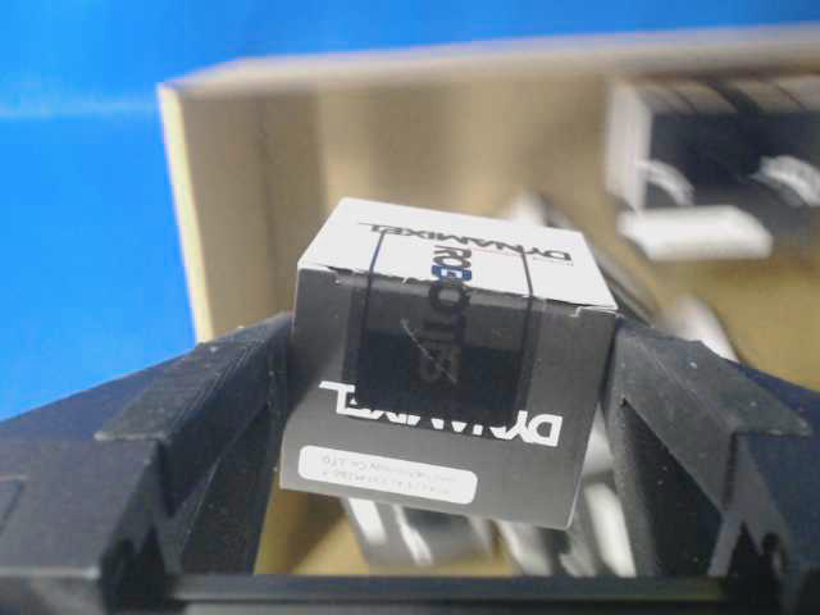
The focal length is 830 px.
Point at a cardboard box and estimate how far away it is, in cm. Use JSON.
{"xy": [451, 332], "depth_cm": 14.3}
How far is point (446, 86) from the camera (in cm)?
30.9
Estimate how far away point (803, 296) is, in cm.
31.9
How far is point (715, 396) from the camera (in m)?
0.10
